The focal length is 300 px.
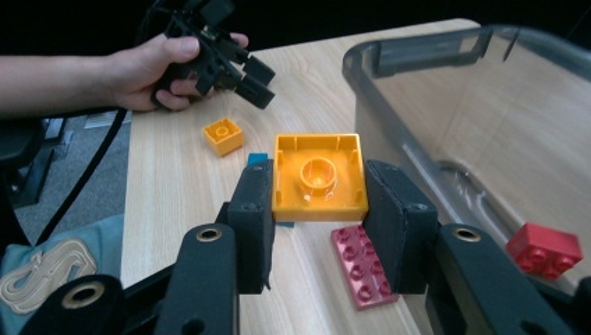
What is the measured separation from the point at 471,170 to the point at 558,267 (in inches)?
4.43

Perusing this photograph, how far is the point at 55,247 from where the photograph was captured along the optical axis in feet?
1.072

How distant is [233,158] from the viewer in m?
0.324

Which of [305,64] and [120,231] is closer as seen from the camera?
[120,231]

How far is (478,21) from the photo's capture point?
1.300 metres

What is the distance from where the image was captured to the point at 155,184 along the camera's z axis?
0.987ft

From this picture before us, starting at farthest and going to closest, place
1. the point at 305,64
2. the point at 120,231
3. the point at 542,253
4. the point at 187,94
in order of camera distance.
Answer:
the point at 305,64 > the point at 187,94 > the point at 120,231 > the point at 542,253

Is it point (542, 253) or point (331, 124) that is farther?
point (331, 124)

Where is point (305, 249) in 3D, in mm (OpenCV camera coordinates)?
(10, 66, 249)

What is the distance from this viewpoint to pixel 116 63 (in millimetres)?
323

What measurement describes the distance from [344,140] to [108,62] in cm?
32.9

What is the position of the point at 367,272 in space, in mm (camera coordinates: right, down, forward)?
(54, 77, 223)

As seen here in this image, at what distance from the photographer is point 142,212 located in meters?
0.277

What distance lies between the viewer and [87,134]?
135.7 centimetres

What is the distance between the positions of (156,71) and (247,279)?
0.314 metres

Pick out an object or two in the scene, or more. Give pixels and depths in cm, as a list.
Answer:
- orange brick [319, 176]: 9.9 cm

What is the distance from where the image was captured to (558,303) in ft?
0.190

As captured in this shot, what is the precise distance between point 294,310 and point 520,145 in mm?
228
